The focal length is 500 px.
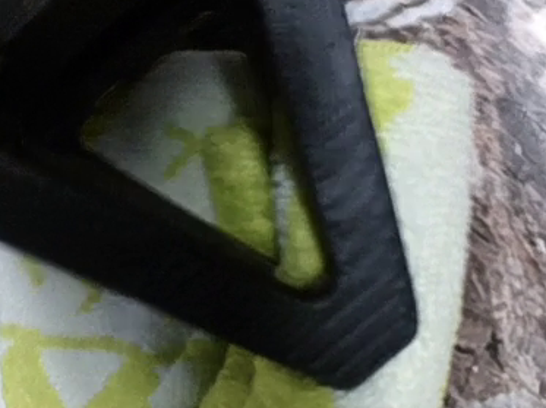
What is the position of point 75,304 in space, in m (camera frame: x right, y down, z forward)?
(-0.043, 0.021, 0.102)

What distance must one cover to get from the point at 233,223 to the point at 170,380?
0.042 meters

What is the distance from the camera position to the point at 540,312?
0.283ft

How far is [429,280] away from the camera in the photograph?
66mm

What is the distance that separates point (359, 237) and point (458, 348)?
0.047 meters

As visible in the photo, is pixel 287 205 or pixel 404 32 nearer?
pixel 287 205

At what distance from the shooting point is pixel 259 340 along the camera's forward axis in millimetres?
62

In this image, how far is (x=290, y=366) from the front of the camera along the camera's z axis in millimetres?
63

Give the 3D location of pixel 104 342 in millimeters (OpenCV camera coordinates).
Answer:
(-36, 29, 101)

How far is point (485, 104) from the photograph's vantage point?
9.3cm

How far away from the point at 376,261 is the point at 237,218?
2.3 centimetres

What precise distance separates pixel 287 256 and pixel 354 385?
0.020 meters

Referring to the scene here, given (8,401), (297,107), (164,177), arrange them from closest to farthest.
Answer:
(297,107), (164,177), (8,401)

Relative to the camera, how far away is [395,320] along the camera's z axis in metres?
0.064

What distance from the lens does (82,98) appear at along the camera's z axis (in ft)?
0.247

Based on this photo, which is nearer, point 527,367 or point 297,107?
point 297,107

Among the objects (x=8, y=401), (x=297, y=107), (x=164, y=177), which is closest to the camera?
(x=297, y=107)

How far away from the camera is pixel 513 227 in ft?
0.294

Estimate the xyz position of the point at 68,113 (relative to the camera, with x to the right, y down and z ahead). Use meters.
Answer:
(-0.033, -0.015, 0.075)

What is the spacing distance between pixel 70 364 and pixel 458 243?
84mm

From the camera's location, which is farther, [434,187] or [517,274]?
[517,274]

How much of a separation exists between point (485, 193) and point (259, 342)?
5.6 centimetres

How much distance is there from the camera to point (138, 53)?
75 millimetres
